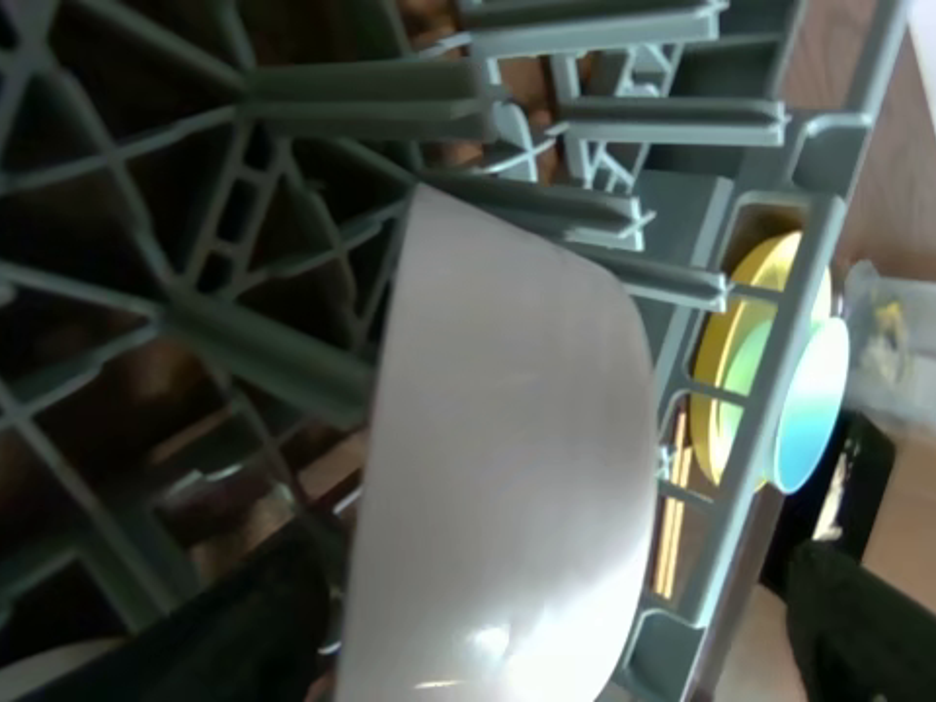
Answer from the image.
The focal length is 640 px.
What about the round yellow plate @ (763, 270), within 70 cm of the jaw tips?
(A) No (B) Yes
(B) Yes
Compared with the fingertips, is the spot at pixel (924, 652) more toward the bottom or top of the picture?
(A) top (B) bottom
(B) bottom
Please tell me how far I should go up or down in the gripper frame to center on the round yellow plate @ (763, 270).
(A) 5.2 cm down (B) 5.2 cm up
(A) 5.2 cm down
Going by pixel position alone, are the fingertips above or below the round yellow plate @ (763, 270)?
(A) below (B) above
(A) below
